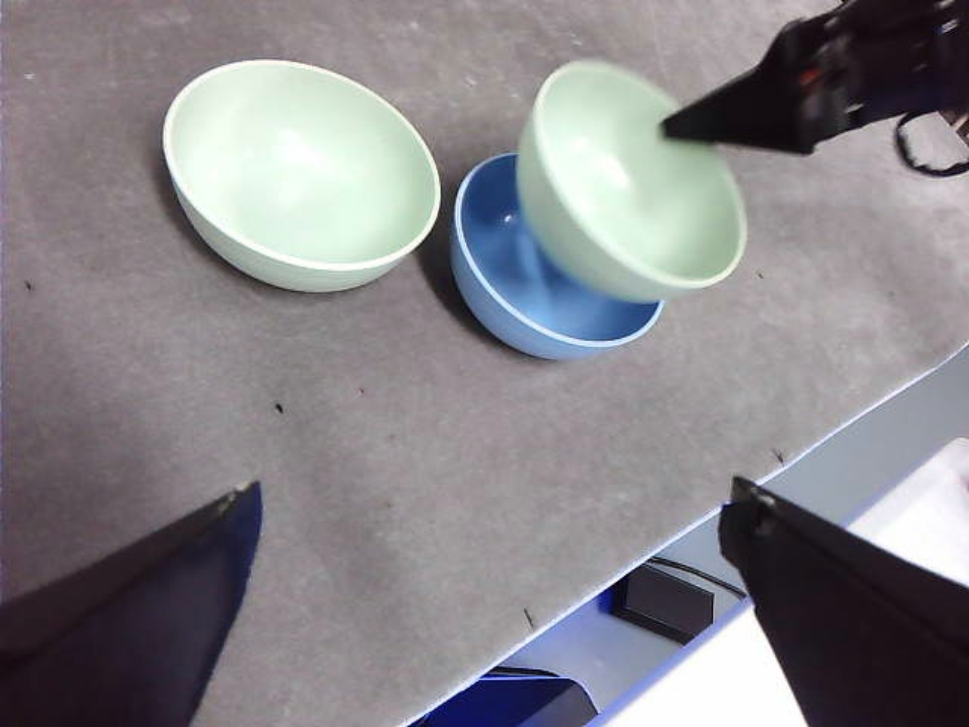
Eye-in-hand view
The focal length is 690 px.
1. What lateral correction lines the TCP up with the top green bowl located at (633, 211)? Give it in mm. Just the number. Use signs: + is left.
-86
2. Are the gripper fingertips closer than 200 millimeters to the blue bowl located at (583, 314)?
No
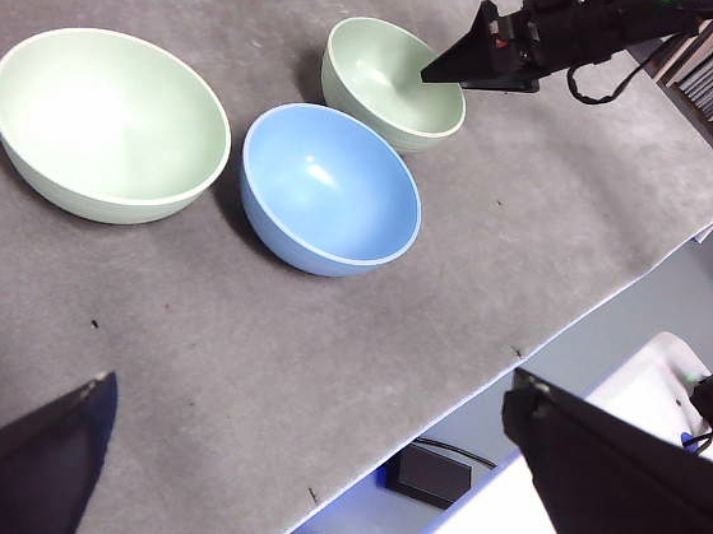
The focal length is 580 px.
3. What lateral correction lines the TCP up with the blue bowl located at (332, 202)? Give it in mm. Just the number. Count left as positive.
-14
